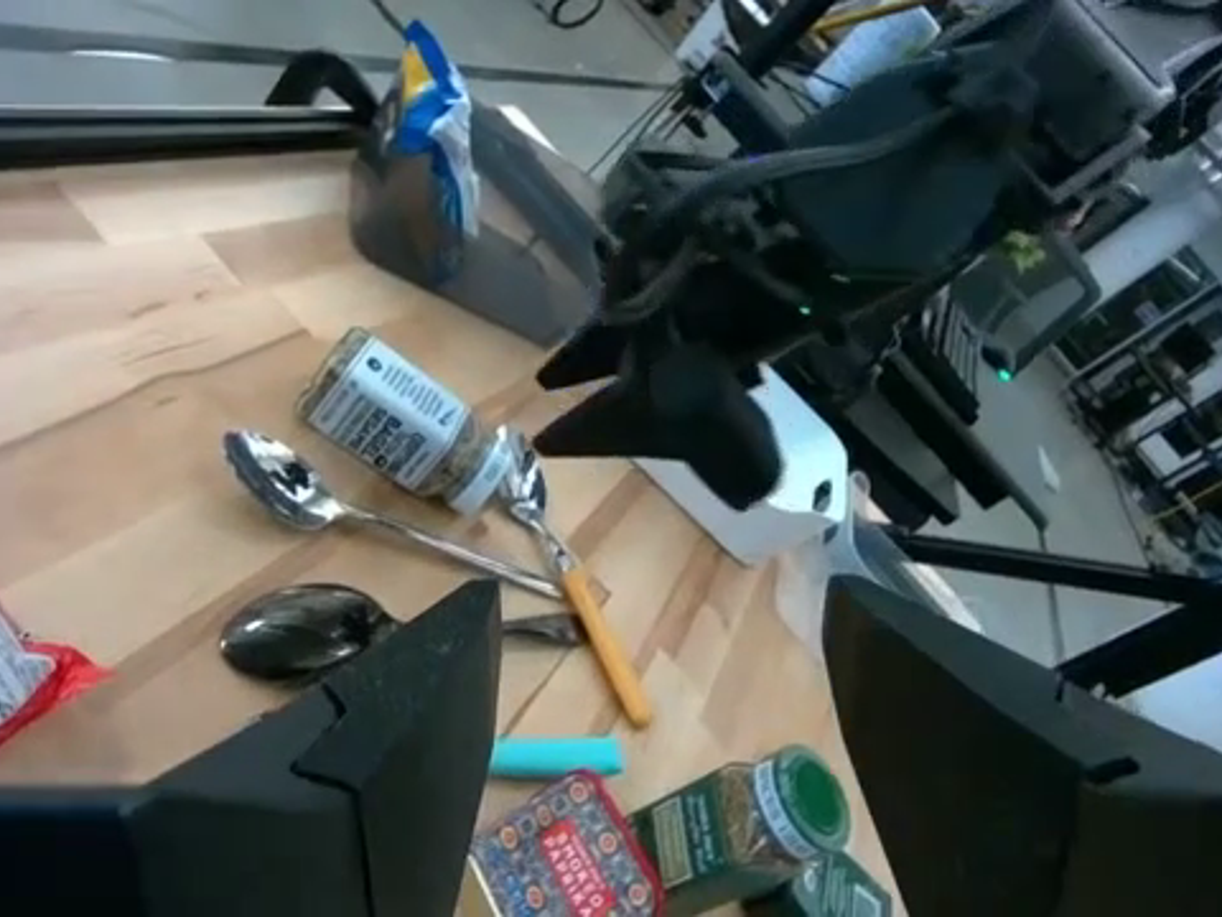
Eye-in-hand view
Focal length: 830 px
<question>Suppose you trimmed away the right half of the picture. Would most of the jar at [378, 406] remain?</question>
<answer>Yes.</answer>
<question>Turning the camera which way, left or right, would succeed in moving the jar toward the centre of the frame?</question>
<answer>Left.</answer>
